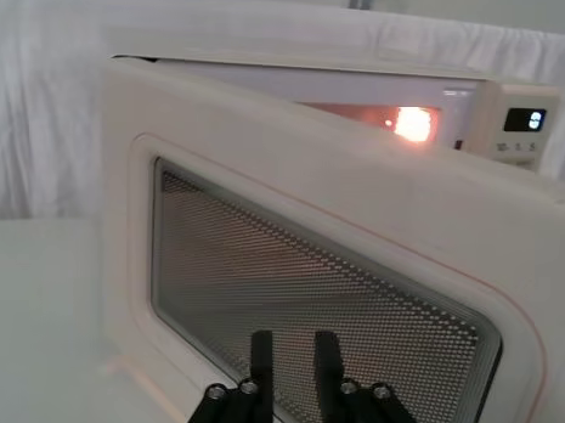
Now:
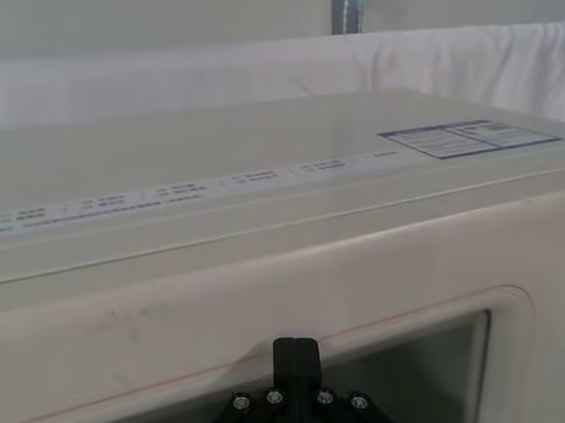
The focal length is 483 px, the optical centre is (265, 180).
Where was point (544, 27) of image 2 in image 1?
[506, 30]
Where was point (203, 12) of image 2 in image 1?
out of view
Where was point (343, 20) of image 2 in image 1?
[358, 3]
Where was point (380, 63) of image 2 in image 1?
[383, 34]
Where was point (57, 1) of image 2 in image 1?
out of view
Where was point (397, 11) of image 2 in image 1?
[401, 4]
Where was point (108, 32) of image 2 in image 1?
out of view
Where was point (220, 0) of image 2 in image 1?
out of view
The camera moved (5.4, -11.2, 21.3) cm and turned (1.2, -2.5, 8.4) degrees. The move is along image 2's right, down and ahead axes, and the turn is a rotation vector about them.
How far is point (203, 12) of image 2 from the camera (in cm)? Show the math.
In image 1: out of view, so can't triangulate
Depth ≈ 73.3 cm
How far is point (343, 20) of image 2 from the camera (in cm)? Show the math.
In image 1: (358, 3)
Lens distortion: small
Without the rotation = (358, 3) rotated by (-1.2, 2.5, -8.4) degrees = (353, 0)
Disparity in y = 0 − 20 = -20 px
Pixels from centre = 0 − 180 = -180 px
Depth = (focal length × move down − pixels from centre × move ahead) ÷ disparity = (483 × (-11.2) − (-180) × 21.3) ÷ (-20) = (-5409.6 − (-3834)) ÷ (-20) = -1575.6 ÷ (-20) = 78.8 cm
